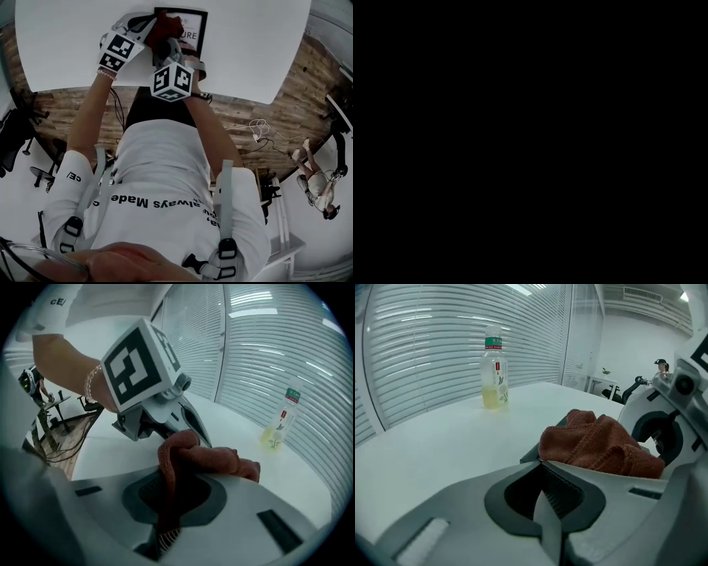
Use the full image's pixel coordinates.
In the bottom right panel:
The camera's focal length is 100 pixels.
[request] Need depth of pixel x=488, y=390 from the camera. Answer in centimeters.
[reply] about 23.4 centimeters
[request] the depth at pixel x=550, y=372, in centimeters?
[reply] about 67.0 centimeters
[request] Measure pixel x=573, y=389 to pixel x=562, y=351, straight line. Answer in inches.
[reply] about 17.4 inches
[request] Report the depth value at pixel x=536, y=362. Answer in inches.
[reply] about 20.5 inches
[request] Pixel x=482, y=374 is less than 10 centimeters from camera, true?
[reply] no
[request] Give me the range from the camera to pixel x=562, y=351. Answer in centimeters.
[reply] about 65.8 centimeters
